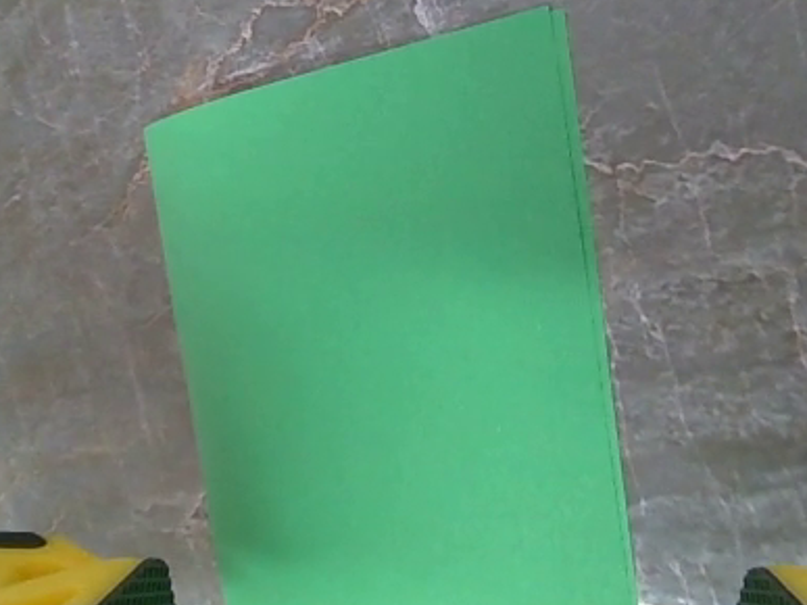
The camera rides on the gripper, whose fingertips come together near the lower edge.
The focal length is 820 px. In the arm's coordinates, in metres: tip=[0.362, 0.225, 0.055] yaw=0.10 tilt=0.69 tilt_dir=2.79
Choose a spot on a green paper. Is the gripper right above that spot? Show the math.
Green paper: at (376, 224)
Spot straight below the gripper: (601, 491)
Offset right in the picture ≈ -0.043 m
Offset up in the picture ≈ 0.038 m
Picture right, in the arm's axes = (cos(yaw), sin(yaw)) = (cos(0.10), sin(0.10)) = (0.995, 0.100)
Picture up, in the arm's axes = (-sin(yaw), cos(yaw)) = (-0.100, 0.995)
Move = offset right × picture right + offset up × picture up = -0.043 × (0.995, 0.100) + 0.038 × (-0.100, 0.995) = (-0.047, 0.034) m
New position = tip + move = (0.362, 0.225) + (-0.047, 0.034) = (0.315, 0.259) m
Length of the move = √((-0.047)² + 0.034²) = 0.058 m
Lined up (within 0.02 m)? 0.058 ≥ 0.02, so no
